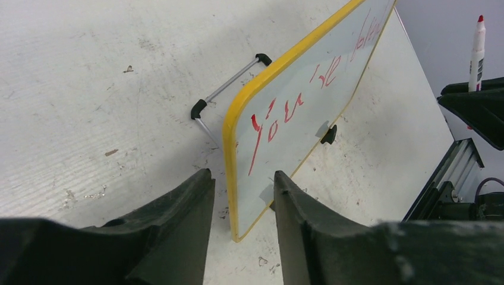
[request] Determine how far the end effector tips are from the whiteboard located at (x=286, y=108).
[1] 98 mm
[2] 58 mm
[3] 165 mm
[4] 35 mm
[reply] 2
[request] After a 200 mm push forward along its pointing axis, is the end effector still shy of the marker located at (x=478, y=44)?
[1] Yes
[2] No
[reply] 2
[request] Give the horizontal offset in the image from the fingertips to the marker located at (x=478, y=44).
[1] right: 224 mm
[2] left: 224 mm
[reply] 1
